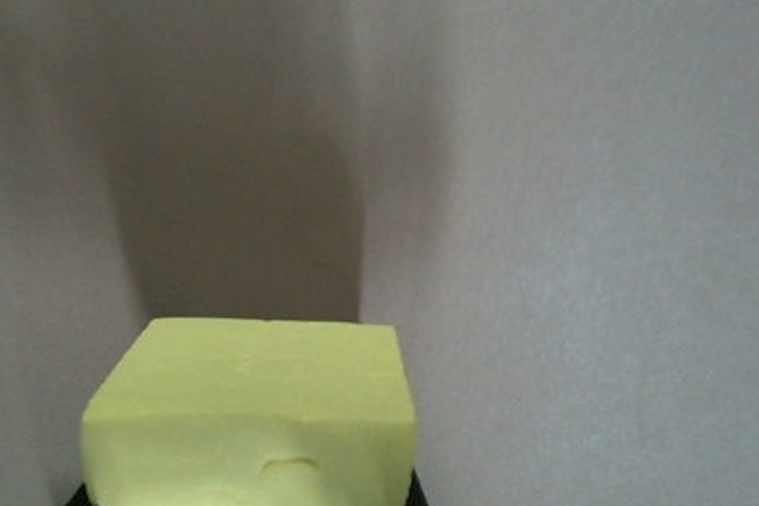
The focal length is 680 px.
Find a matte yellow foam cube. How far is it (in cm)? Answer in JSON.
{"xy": [250, 443], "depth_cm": 12.2}
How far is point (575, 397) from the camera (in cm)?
20.7
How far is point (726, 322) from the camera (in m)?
0.193
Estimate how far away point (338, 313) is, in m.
0.212
